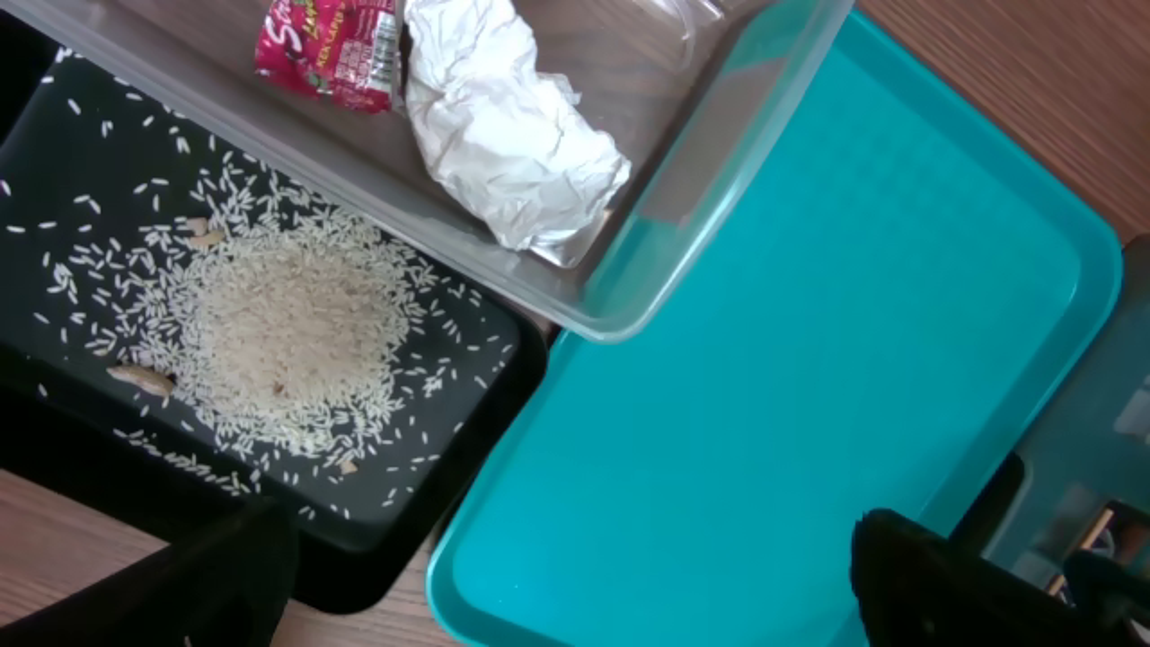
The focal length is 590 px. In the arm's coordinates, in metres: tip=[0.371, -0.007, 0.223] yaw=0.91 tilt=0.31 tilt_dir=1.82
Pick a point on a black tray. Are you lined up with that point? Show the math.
Black tray: pixel (69, 159)
Going straight down, the gripper lands at: (494, 298)
Error right in the picture: about -0.191 m
Error up in the picture: about 0.068 m
Picture right, in the arm's axes = (cos(yaw), sin(yaw)) = (cos(0.91), sin(0.91)) = (0.614, 0.790)
Picture up, in the arm's axes = (-sin(yaw), cos(yaw)) = (-0.790, 0.614)
Move = error right * picture right + error up * picture up = -0.191 * (0.614, 0.790) + 0.068 * (-0.790, 0.614) = (-0.171, -0.109) m
Goal = tip + move = (0.371, -0.007) + (-0.171, -0.109) = (0.200, -0.116) m
Distance to move = sqrt((-0.171)^2 + (-0.109)^2) = 0.203 m
Lined up (within 0.02 m)? 0.203 >= 0.02, so no
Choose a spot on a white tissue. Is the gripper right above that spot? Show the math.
White tissue: pixel (532, 169)
Going straight down, the gripper lands at: (494, 298)
Error right in the picture: about 0.015 m
Error up in the picture: about 0.065 m
Picture right, in the arm's axes = (cos(yaw), sin(yaw)) = (cos(0.91), sin(0.91)) = (0.614, 0.790)
Picture up, in the arm's axes = (-sin(yaw), cos(yaw)) = (-0.790, 0.614)
Move = error right * picture right + error up * picture up = 0.015 * (0.614, 0.790) + 0.065 * (-0.790, 0.614) = (-0.042, 0.052) m
Goal = tip + move = (0.371, -0.007) + (-0.042, 0.052) = (0.329, 0.045) m
Distance to move = sqrt((-0.042)^2 + 0.052^2) = 0.067 m
Lined up (within 0.02 m)? 0.067 >= 0.02, so no
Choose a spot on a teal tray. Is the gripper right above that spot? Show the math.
Teal tray: pixel (852, 358)
Going straight down, the gripper lands at: (494, 298)
Error right in the picture: about 0.220 m
Error up in the picture: about -0.042 m
Picture right, in the arm's axes = (cos(yaw), sin(yaw)) = (cos(0.91), sin(0.91)) = (0.614, 0.790)
Picture up, in the arm's axes = (-sin(yaw), cos(yaw)) = (-0.790, 0.614)
Move = error right * picture right + error up * picture up = 0.220 * (0.614, 0.790) + (-0.042) * (-0.790, 0.614) = (0.168, 0.148) m
Goal = tip + move = (0.371, -0.007) + (0.168, 0.148) = (0.539, 0.141) m
Distance to move = sqrt(0.168^2 + 0.148^2) = 0.224 m
Lined up (within 0.02 m)? 0.224 >= 0.02, so no
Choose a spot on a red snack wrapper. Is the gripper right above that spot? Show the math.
Red snack wrapper: pixel (329, 38)
Going straight down, the gripper lands at: (494, 298)
Error right in the picture: about -0.071 m
Error up in the picture: about 0.121 m
Picture right, in the arm's axes = (cos(yaw), sin(yaw)) = (cos(0.91), sin(0.91)) = (0.614, 0.790)
Picture up, in the arm's axes = (-sin(yaw), cos(yaw)) = (-0.790, 0.614)
Move = error right * picture right + error up * picture up = -0.071 * (0.614, 0.790) + 0.121 * (-0.790, 0.614) = (-0.139, 0.018) m
Goal = tip + move = (0.371, -0.007) + (-0.139, 0.018) = (0.232, 0.011) m
Distance to move = sqrt((-0.139)^2 + 0.018^2) = 0.140 m
Lined up (within 0.02 m)? 0.140 >= 0.02, so no
